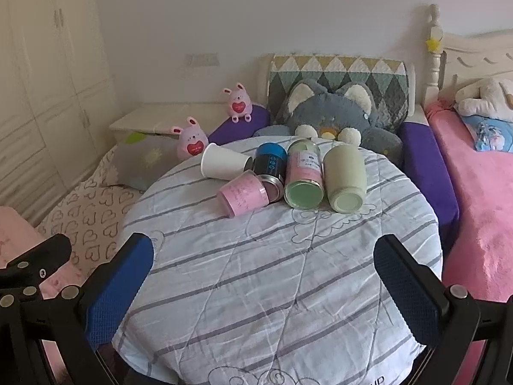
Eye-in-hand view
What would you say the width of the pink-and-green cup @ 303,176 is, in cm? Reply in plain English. From the image, the width of the pink-and-green cup @ 303,176 is estimated at 6.0 centimetres.
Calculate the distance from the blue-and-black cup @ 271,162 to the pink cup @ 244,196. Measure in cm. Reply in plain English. Going straight from the blue-and-black cup @ 271,162 to the pink cup @ 244,196 covers 8.7 centimetres.
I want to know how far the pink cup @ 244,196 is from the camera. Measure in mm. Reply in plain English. The camera sees the pink cup @ 244,196 at a depth of 424 millimetres.
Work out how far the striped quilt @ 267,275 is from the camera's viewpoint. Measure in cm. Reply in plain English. The distance between the lens and the striped quilt @ 267,275 is 33.9 centimetres.
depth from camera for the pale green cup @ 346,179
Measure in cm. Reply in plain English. The camera is separated from the pale green cup @ 346,179 by 40.9 centimetres.
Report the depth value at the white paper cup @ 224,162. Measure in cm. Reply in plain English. From the lens, the white paper cup @ 224,162 is about 50.6 centimetres away.
